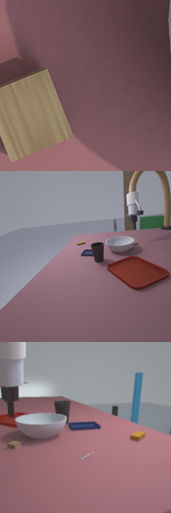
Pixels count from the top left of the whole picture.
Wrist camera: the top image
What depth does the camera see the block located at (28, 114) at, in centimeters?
It's roughly 18.3 cm from the lens.
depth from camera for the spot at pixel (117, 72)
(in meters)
Its depth is about 0.205 m.
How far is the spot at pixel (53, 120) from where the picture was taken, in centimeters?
It's 18.5 cm away.
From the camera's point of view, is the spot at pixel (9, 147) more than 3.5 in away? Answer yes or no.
yes
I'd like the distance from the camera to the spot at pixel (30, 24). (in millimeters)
Estimated at 196 mm.
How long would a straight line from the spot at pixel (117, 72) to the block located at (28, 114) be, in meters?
That's roughly 0.043 m.
